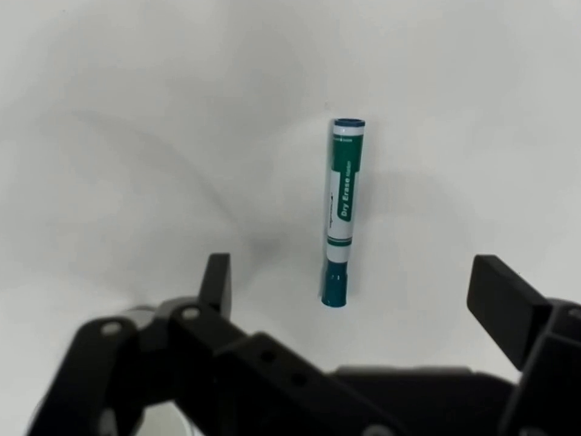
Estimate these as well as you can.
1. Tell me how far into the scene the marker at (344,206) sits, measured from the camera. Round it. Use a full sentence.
From the lens, the marker at (344,206) is about 0.29m away.
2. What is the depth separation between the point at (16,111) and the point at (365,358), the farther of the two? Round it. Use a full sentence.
The camera's distance to the point at (365,358) is greater than its distance to the point at (16,111) by 0.09m.
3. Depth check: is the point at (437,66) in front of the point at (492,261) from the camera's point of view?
no
